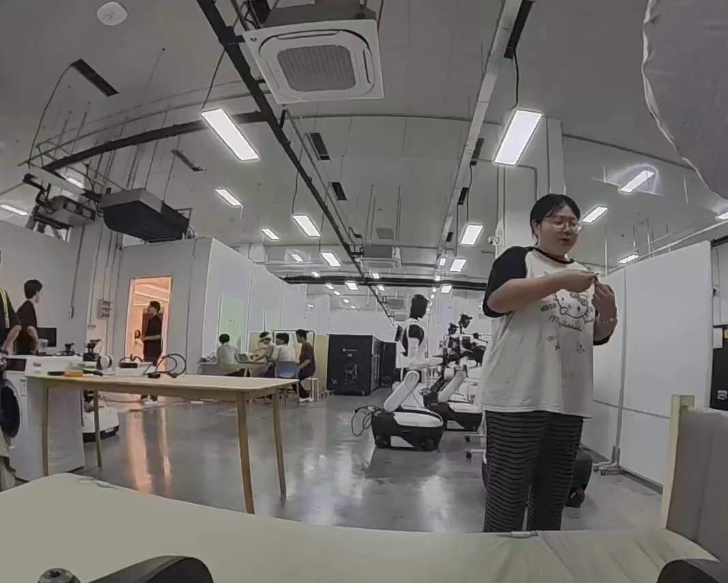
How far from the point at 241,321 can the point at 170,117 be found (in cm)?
412.8

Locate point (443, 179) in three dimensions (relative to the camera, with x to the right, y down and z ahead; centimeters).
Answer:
(154.8, -236.8, 780.8)

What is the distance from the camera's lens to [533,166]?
584.3cm

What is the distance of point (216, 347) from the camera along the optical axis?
6.99 metres

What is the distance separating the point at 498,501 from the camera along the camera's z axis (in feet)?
3.95

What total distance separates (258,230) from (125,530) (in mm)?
8193

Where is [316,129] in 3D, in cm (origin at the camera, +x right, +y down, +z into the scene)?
(-96.8, -309.9, 711.5)

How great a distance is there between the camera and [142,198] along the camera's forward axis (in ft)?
19.47

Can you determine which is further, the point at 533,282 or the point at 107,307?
the point at 107,307

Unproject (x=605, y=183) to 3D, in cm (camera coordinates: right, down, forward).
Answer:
(441.4, -228.6, 630.9)

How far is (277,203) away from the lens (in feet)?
27.03

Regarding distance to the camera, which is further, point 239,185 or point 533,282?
point 239,185

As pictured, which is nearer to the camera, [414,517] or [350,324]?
[414,517]

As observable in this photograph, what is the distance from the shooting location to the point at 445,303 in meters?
7.73

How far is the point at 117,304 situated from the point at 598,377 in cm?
832.4

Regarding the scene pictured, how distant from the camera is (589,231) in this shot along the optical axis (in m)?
6.88

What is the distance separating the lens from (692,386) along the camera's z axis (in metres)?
1.80

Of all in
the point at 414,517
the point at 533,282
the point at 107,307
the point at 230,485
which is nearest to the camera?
the point at 533,282

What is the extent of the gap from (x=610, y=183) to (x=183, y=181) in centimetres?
834.8

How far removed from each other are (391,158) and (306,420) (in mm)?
5165

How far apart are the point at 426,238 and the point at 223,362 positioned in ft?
17.00

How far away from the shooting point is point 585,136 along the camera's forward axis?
5940mm

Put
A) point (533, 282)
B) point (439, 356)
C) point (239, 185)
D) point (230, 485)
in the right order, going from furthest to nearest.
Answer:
1. point (239, 185)
2. point (439, 356)
3. point (230, 485)
4. point (533, 282)
